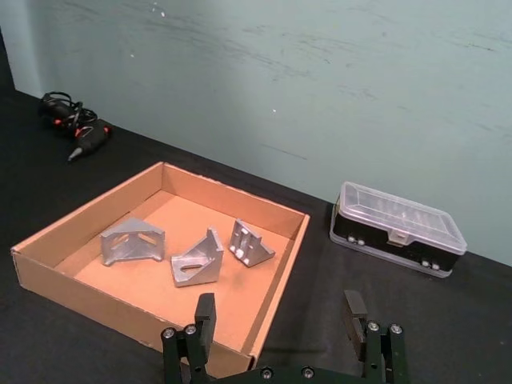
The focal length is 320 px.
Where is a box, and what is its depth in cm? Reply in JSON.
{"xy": [138, 284], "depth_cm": 28.0}
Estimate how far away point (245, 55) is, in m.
0.71
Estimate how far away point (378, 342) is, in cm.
12.8
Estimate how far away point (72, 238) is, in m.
0.29
